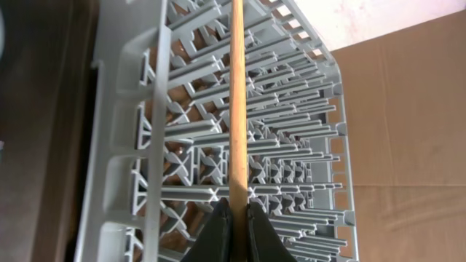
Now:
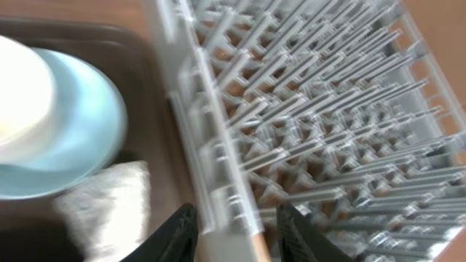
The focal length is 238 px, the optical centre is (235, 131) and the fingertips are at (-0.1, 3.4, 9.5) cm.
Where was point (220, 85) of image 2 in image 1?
[169, 84]
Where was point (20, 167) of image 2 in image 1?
out of view
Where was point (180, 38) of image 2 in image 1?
[145, 4]
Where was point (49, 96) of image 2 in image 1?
out of view
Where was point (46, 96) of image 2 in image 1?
out of view
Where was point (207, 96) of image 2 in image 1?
[150, 89]
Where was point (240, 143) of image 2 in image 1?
[165, 159]
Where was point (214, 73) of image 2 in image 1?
[169, 68]
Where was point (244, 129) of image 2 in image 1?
[172, 143]
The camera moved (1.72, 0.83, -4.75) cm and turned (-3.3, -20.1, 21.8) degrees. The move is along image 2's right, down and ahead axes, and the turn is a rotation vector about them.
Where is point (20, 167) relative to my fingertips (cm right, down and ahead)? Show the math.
Match in image 1: out of view, so can't triangulate
Depth by eye ≈ 19.3 cm
Right of the camera ≈ -17.7 cm
Down from the camera ≈ 2.9 cm
From the fingertips = (right, down, depth) - fingertips = (-17.7, 2.9, 19.3) - (-0.1, 3.4, 9.5) = (-17.6, -0.5, 9.8) cm
Between the fingers? no
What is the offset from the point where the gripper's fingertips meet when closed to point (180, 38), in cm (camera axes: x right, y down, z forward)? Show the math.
Match in image 1: (145, 4)
Lens distortion: small
Corrected for the turn = (145, 4) rotated by (3.3, 20.1, -21.8) degrees = (190, 24)
Shift in y = 24 - 38 = -14 px
Pixels from centre = 24 - 131 = -107 px
Depth = (focal length · move down - pixels from centre · move ahead) / shift = (238 · 0.83 - (-107) · (-4.75)) / (-14) = (197.54 - 508.25) / (-14) = -310.71 / (-14) = 22.2 cm
Right of the camera ≈ -5.1 cm
Down from the camera ≈ -8.8 cm
From the fingertips = (right, down, depth) - fingertips = (-5.1, -8.8, 22.2) - (-0.1, 3.4, 9.5) = (-5.0, -12.2, 12.7) cm
Between the fingers? no
